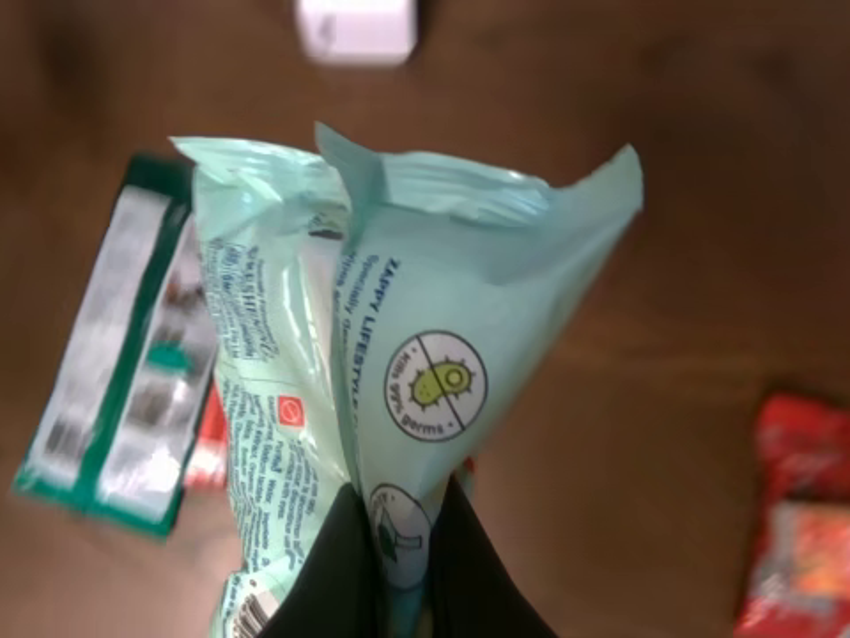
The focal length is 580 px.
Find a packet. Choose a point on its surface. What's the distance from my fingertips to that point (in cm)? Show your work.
Where the fingertips would meet: pixel (386, 527), depth ≈ 9.5 cm
Packet: pixel (103, 461), depth ≈ 45.6 cm
Forward = object depth - fingertip depth = 45.6 - 9.5 = 36.1 cm
Right of the fingertips ≈ -22.6 cm
Down from the fingertips ≈ 8.1 cm
Total distance = √(forward² + right² + down²) = √(36.1² + (-22.6)² + 8.1²) = 43.4 cm
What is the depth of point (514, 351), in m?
0.085
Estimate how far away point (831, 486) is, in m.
0.372
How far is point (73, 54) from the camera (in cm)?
52.4
